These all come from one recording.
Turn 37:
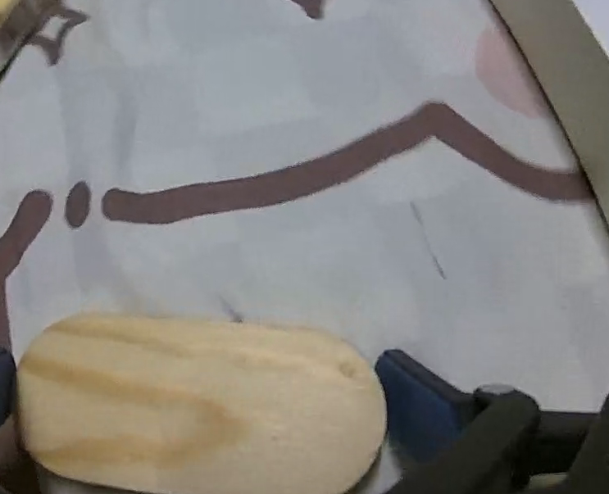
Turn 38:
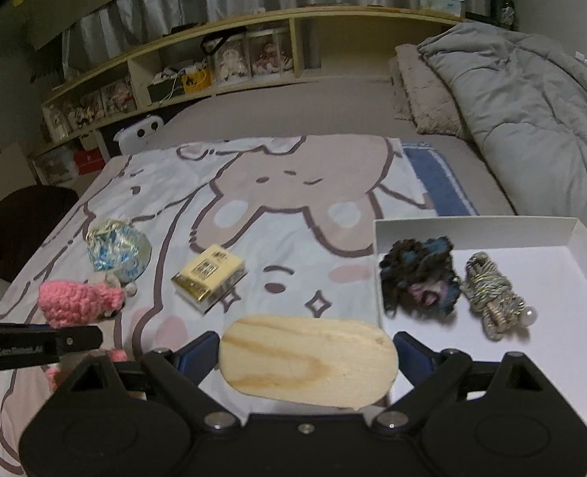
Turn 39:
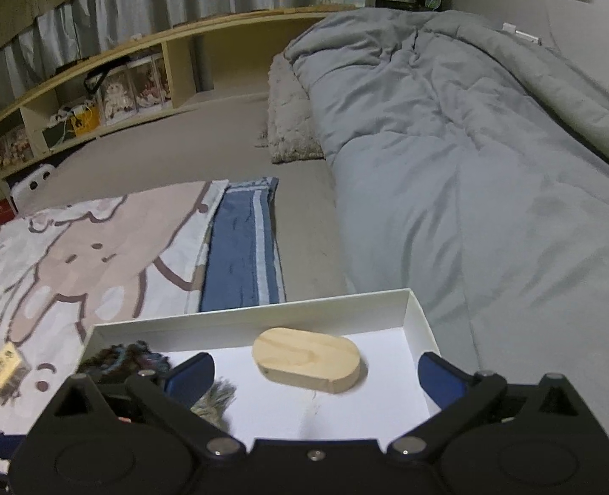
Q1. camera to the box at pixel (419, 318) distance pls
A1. 24.1 centimeters

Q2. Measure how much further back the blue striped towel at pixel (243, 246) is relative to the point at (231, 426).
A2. 18.5 centimeters

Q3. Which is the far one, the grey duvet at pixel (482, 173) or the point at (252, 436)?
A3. the grey duvet at pixel (482, 173)

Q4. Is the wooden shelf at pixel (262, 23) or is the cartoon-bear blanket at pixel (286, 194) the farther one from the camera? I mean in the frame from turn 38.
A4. the wooden shelf

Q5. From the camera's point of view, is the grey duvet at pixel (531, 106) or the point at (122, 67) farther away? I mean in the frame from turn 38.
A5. the point at (122, 67)

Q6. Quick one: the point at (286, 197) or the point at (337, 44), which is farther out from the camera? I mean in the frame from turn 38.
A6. the point at (337, 44)

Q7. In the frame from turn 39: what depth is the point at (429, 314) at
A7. 24.4 centimeters

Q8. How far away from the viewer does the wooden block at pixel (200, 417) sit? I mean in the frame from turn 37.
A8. 11.7 centimeters

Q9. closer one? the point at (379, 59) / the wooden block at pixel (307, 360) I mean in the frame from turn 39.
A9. the wooden block at pixel (307, 360)

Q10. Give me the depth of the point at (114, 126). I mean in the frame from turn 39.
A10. 96.1 centimeters

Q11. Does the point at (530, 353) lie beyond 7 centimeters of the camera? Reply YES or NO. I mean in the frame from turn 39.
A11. YES

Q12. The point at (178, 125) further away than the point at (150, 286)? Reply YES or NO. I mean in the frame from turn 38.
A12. YES

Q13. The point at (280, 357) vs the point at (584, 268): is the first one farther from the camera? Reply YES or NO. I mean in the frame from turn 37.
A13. NO

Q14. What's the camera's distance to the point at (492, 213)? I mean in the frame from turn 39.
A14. 23.1 centimeters

